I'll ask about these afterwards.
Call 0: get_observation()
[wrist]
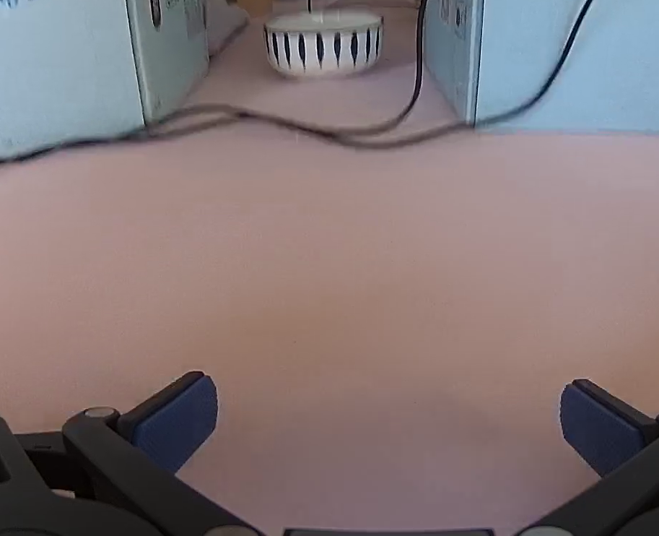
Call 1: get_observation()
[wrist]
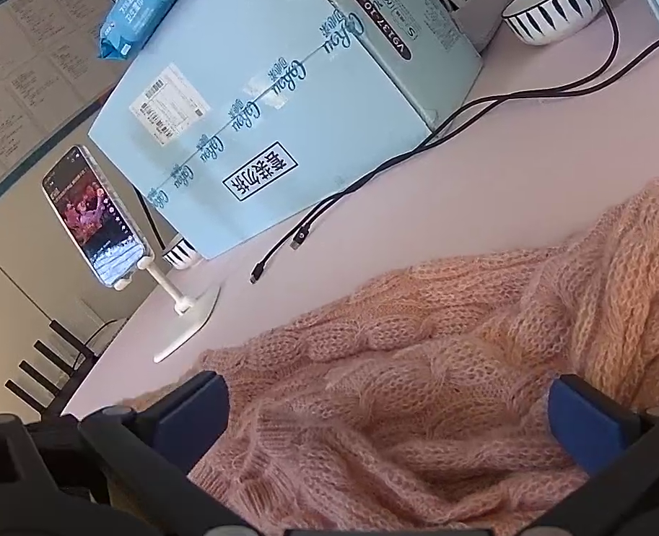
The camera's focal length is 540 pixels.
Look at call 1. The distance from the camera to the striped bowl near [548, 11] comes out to 43.4 centimetres.
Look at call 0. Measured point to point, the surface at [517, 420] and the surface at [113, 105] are 34.0 centimetres apart.
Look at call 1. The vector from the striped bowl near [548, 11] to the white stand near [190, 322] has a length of 49.5 centimetres.
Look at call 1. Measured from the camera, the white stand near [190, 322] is 60.1 centimetres away.
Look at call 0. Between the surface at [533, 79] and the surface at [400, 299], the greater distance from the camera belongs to the surface at [533, 79].
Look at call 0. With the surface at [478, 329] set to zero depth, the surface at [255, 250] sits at 5.2 centimetres.
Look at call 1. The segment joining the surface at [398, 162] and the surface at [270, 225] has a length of 22.8 centimetres.
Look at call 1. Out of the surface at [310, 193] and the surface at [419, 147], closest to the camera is the surface at [419, 147].
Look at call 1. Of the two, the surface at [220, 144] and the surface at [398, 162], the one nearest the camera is the surface at [398, 162].
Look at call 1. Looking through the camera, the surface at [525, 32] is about 46.9 centimetres away.
